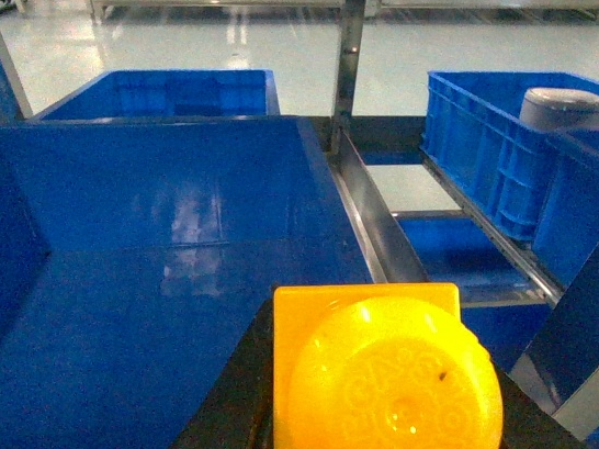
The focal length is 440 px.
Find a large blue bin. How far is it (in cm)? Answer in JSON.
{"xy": [120, 92], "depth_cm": 90.2}
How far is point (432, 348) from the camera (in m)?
0.061
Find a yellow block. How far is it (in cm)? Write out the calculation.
Position in the image: (388, 388)
Endpoints: (274, 377), (495, 377)
Size in pixels = 495 − 274 = 221 px
Physical size ≈ 3.3 cm
Depth = focal length × physical size / size in pixels = 440 × 3.3 / 221 = 6.6 cm
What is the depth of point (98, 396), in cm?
39.6
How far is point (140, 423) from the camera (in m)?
0.378
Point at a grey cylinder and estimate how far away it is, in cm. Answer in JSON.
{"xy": [550, 109], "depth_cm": 79.7}
